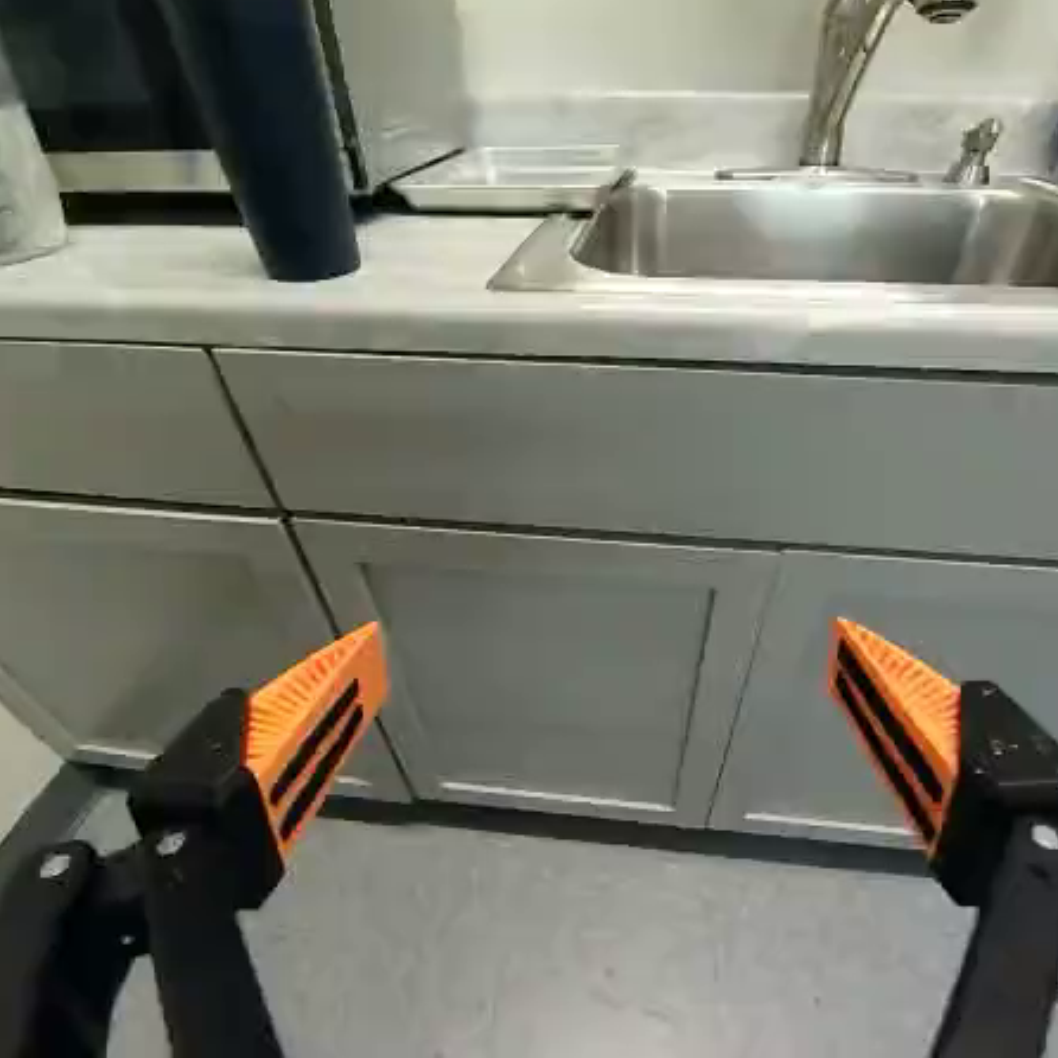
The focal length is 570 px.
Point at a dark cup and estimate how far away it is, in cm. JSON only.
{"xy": [245, 36], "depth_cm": 32.7}
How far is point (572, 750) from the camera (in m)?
0.722
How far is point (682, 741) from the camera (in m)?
0.681
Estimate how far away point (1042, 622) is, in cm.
51.4
